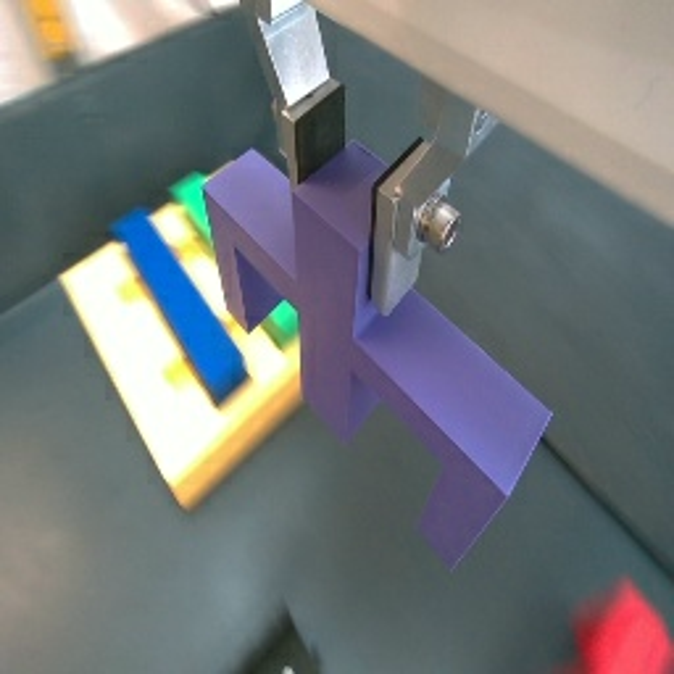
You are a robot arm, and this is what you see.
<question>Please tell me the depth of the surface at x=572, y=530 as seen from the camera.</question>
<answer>Its depth is about 383 millimetres.</answer>
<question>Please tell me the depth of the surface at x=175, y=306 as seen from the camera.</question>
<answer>Its depth is about 388 millimetres.</answer>
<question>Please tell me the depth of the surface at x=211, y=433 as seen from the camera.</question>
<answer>Its depth is about 361 millimetres.</answer>
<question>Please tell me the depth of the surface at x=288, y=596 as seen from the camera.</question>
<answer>Its depth is about 352 millimetres.</answer>
